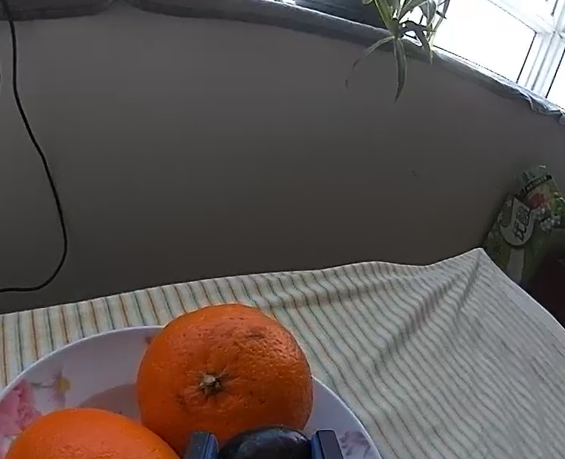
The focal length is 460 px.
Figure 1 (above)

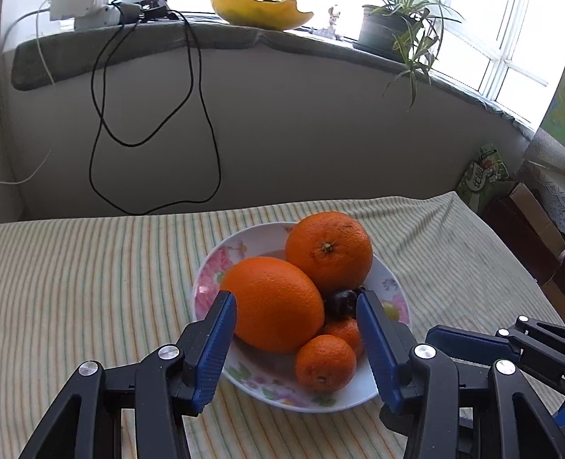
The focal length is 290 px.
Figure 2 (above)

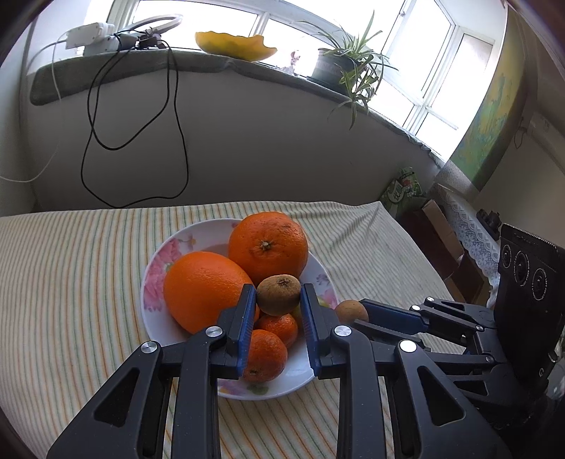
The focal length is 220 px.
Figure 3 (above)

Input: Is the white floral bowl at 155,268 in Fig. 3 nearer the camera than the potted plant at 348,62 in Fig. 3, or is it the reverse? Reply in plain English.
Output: That would be the white floral bowl.
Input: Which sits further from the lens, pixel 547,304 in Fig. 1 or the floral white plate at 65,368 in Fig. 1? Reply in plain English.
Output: Probably pixel 547,304 in Fig. 1.
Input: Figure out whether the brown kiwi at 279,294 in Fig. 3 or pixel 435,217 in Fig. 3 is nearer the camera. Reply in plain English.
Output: The brown kiwi at 279,294 in Fig. 3 sits closer.
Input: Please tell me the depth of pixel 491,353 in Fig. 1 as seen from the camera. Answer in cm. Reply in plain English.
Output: 32.7 centimeters or so.
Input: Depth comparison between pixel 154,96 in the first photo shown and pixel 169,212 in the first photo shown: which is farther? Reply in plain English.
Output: Pixel 169,212 in the first photo shown is the more distant one.
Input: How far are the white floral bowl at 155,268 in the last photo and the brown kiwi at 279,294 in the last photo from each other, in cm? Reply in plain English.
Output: Approximately 11.4 centimeters.
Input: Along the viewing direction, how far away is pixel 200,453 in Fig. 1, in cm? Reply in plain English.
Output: That's 9.7 centimeters.
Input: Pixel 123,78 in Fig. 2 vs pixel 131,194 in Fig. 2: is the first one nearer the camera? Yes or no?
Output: Yes.
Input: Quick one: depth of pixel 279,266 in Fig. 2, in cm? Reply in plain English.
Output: 19.0 centimeters from the camera.
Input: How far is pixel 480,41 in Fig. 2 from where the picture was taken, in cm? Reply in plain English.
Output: I'd say 120.5 centimeters.
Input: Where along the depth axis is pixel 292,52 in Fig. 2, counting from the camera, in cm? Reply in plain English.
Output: I'd say 40.4 centimeters.
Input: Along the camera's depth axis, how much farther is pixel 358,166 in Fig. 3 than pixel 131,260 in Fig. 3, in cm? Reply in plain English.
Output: Estimated 47.2 centimeters.
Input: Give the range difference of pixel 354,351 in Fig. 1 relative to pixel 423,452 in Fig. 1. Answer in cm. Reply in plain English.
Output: Pixel 354,351 in Fig. 1 sits 6.0 centimeters further back.
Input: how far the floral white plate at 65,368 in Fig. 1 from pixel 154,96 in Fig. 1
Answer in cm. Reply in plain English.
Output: Best guess: 31.1 centimeters.
